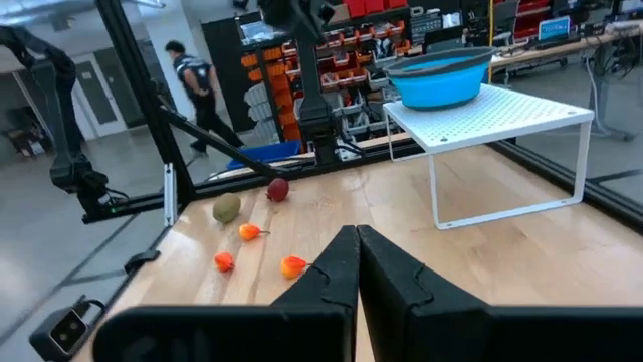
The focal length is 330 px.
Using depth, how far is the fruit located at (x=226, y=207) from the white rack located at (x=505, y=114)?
0.521 m
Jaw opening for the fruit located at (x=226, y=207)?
0.052 m
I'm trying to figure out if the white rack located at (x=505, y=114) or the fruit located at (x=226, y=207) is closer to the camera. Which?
the white rack
